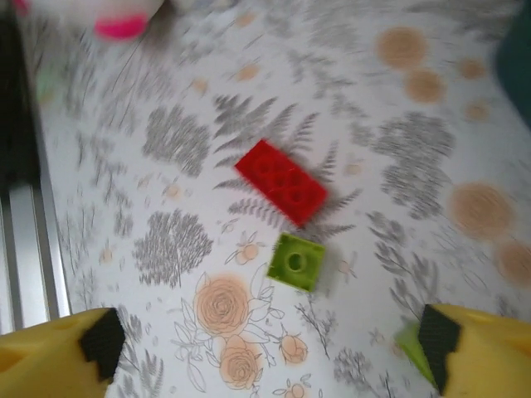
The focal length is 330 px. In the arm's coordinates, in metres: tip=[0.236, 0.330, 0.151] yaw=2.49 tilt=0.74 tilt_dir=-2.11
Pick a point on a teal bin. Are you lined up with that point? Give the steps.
Teal bin: pixel (513, 54)
Going straight down, the gripper lands at: (290, 308)
Gap right in the image ≈ 0.156 m
Gap up in the image ≈ 0.158 m
Image right, in the arm's axes = (cos(yaw), sin(yaw)) = (cos(2.49), sin(2.49)) = (-0.795, 0.606)
Image up, in the arm's axes = (-sin(yaw), cos(yaw)) = (-0.606, -0.795)
Move = gap right × image right + gap up × image up = 0.156 × (-0.795, 0.606) + 0.158 × (-0.606, -0.795) = (-0.220, -0.031) m
New position = tip + move = (0.236, 0.330) + (-0.220, -0.031) = (0.016, 0.299) m
Distance to move = √((-0.220)² + (-0.031)²) = 0.222 m
Lined up (within 0.02 m)? 0.222 ≥ 0.02, so no
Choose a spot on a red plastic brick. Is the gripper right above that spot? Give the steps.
Red plastic brick: pixel (290, 188)
Going straight down, the gripper lands at: (290, 308)
Gap right in the image ≈ 0.004 m
Gap up in the image ≈ 0.080 m
Image right, in the arm's axes = (cos(yaw), sin(yaw)) = (cos(2.49), sin(2.49)) = (-0.795, 0.606)
Image up, in the arm's axes = (-sin(yaw), cos(yaw)) = (-0.606, -0.795)
Move = gap right × image right + gap up × image up = 0.004 × (-0.795, 0.606) + 0.080 × (-0.606, -0.795) = (-0.052, -0.061) m
New position = tip + move = (0.236, 0.330) + (-0.052, -0.061) = (0.184, 0.269) m
Distance to move = √((-0.052)² + (-0.061)²) = 0.080 m
Lined up (within 0.02 m)? 0.080 ≥ 0.02, so no
